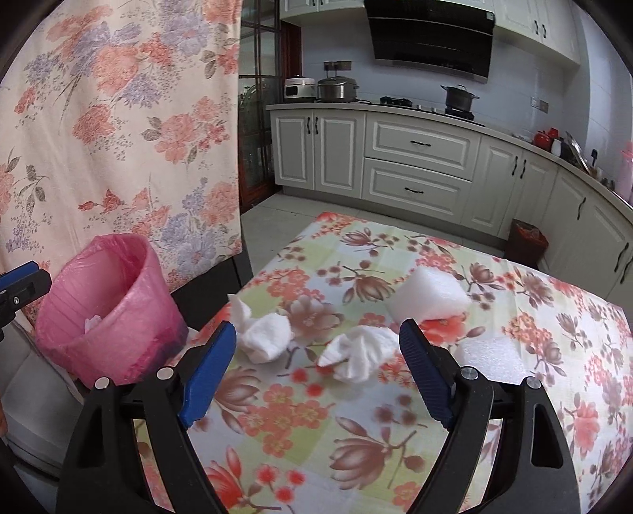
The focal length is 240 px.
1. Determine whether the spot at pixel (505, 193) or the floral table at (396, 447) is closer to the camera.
The floral table at (396, 447)
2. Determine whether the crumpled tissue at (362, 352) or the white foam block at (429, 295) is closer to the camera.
The crumpled tissue
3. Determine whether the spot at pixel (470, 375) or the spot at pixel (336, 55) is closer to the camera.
The spot at pixel (470, 375)
